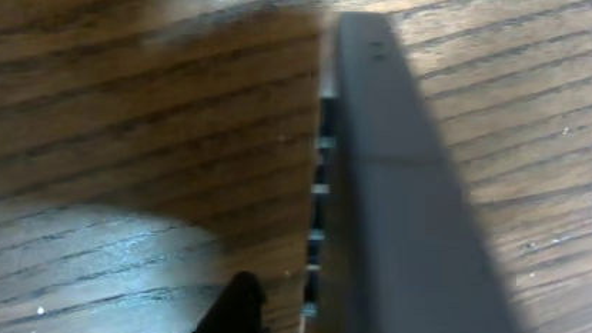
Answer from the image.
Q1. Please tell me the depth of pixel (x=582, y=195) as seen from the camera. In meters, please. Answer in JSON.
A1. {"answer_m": 0.143}

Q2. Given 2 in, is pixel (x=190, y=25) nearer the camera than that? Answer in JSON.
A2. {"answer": false}

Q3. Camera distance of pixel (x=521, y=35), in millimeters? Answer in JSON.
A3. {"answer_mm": 102}

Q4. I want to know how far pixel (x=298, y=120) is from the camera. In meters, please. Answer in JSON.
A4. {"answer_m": 0.094}

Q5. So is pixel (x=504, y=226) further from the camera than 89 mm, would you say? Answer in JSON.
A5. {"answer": true}

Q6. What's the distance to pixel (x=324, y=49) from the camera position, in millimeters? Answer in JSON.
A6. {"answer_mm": 88}

